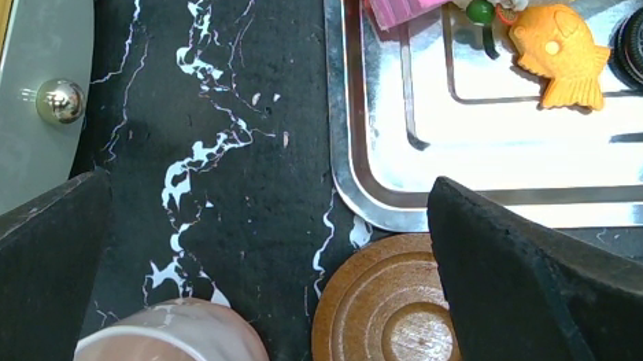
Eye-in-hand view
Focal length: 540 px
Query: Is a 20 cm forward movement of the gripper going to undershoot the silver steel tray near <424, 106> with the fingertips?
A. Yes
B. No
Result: B. No
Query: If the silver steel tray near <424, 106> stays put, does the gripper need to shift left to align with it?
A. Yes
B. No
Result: B. No
